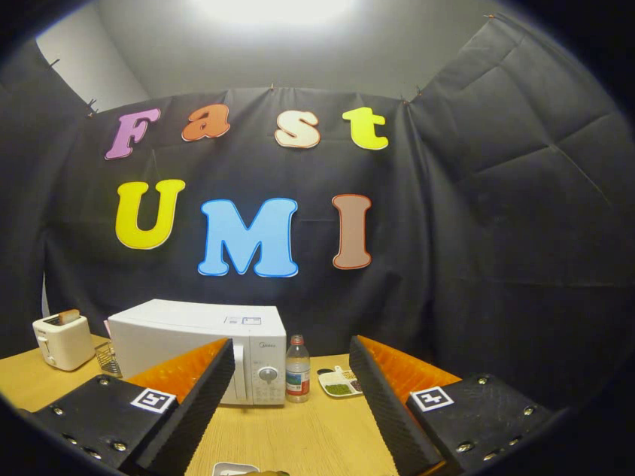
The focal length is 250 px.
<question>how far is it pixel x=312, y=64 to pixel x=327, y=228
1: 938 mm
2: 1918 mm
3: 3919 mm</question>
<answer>2</answer>
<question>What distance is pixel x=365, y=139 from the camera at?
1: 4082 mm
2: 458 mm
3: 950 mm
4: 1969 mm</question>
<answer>3</answer>
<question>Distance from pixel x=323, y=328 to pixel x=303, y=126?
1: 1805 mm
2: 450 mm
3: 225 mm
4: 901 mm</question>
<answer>4</answer>
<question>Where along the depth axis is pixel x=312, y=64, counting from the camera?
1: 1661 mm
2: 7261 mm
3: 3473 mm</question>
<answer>1</answer>
